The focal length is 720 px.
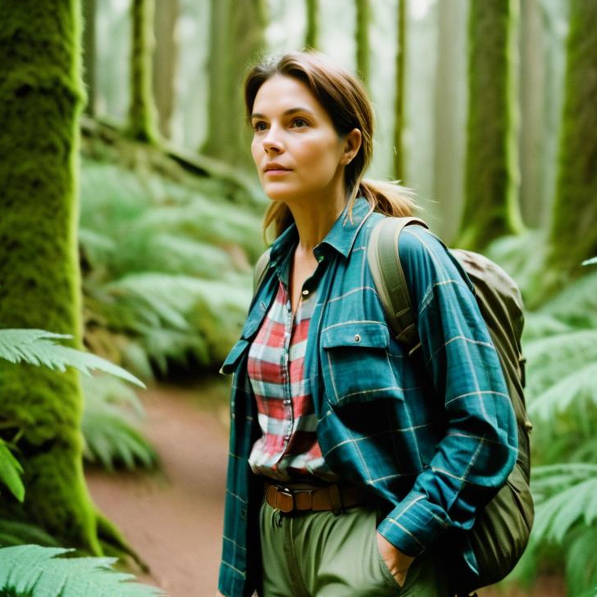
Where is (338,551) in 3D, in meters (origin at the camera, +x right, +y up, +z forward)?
(0.10, -0.66, 1.86)

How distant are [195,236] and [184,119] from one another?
2802cm

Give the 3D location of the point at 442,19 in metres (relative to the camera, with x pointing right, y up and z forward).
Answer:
(3.55, 6.86, 17.61)

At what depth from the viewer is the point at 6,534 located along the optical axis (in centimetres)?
325

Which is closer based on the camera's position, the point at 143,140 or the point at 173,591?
the point at 173,591

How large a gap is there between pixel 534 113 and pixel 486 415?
59.9ft

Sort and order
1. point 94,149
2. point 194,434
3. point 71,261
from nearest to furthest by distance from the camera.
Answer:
point 71,261
point 194,434
point 94,149

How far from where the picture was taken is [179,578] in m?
4.47

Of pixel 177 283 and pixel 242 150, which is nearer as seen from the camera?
pixel 177 283

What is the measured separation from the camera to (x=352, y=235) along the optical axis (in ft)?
6.59

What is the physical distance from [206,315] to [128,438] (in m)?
2.76

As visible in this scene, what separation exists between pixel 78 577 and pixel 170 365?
212 inches

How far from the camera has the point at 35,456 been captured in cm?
370

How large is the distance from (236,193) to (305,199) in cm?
927

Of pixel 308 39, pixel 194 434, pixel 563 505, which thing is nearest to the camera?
pixel 563 505

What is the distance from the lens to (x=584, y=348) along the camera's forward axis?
4886 millimetres

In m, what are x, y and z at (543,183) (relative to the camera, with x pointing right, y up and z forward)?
(7.55, 3.55, 21.76)

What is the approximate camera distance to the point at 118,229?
8.57 m

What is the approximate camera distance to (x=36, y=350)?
2529 millimetres

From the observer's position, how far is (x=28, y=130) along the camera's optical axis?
3868 millimetres

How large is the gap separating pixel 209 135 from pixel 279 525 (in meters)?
13.8

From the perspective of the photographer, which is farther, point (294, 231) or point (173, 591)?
point (173, 591)

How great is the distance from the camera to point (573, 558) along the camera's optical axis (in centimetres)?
397
